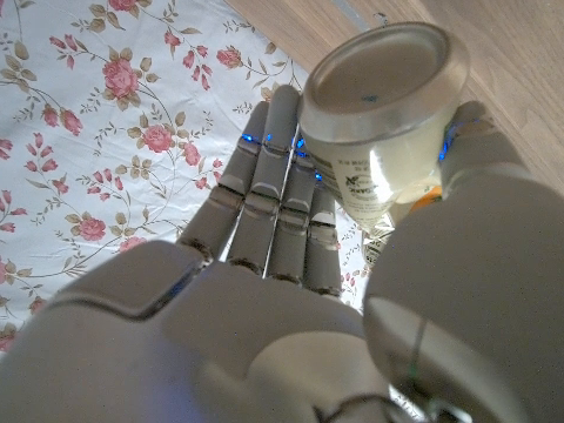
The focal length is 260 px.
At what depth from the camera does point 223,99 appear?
53.2 centimetres

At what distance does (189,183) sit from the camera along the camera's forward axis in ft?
1.868

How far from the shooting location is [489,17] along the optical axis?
0.179 metres

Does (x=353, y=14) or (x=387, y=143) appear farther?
(x=353, y=14)

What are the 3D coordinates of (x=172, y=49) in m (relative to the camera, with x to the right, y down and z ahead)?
(-0.195, -0.268, 0.494)

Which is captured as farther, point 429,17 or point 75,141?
point 75,141

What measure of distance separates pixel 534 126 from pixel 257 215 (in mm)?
306

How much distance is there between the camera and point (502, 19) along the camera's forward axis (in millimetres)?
174

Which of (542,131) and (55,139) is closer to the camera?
(542,131)

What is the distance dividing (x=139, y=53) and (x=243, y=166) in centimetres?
50.1

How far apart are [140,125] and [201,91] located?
0.425ft

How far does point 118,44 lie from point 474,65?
537mm

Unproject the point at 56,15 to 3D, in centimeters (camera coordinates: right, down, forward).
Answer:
(-35.9, -29.0, 45.6)

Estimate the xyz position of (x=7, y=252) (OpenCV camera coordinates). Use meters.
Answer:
(-0.537, 0.075, 0.551)

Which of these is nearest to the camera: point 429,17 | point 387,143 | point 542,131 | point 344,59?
point 387,143

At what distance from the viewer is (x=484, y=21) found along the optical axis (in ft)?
0.603

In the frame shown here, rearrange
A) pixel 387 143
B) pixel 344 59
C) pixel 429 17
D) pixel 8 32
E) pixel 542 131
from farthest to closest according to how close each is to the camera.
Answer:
pixel 8 32 → pixel 542 131 → pixel 429 17 → pixel 344 59 → pixel 387 143

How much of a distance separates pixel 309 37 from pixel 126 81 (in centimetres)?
33.9

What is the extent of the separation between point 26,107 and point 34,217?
18.9cm

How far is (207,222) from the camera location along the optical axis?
97mm

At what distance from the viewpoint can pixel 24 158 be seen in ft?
1.669

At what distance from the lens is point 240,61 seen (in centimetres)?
51.7

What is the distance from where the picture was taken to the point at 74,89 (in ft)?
1.605
